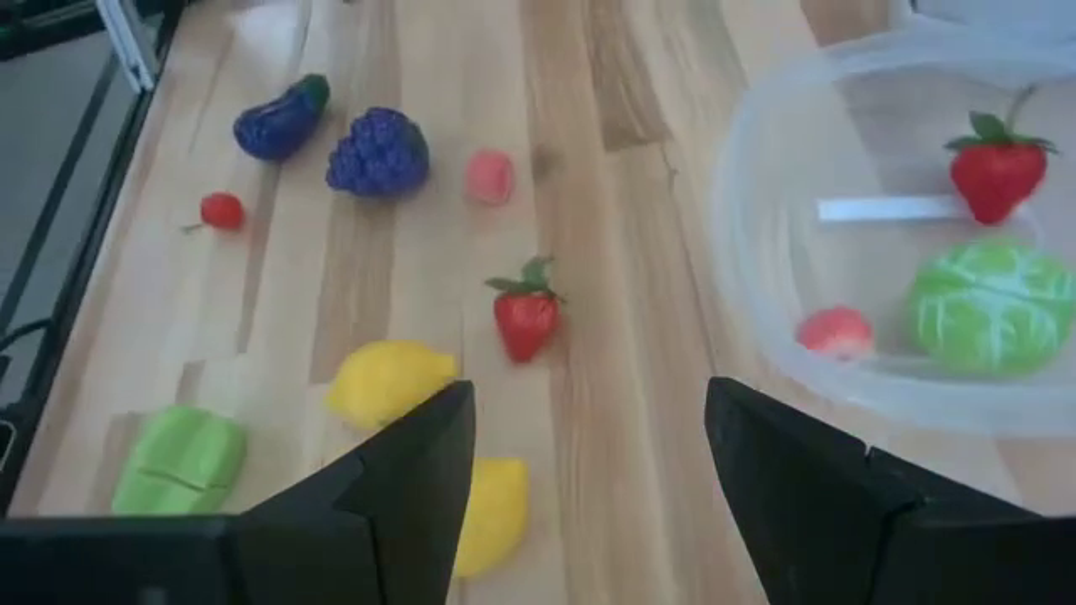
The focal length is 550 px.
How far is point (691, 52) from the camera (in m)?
0.337
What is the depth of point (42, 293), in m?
0.379
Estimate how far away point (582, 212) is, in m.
0.305
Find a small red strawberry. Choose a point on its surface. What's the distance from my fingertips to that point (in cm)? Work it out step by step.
Where the fingertips would meet: pixel (593, 399), depth ≈ 10.9 cm
Small red strawberry: pixel (996, 165), depth ≈ 22.6 cm
Forward = object depth − fingertip depth = 22.6 − 10.9 = 11.7 cm
Right of the fingertips ≈ 18.0 cm
Down from the fingertips ≈ -7.7 cm
Straight-line distance = √(forward² + right² + down²) = √(11.7² + 18.0² + (-7.7)²) = 22.8 cm
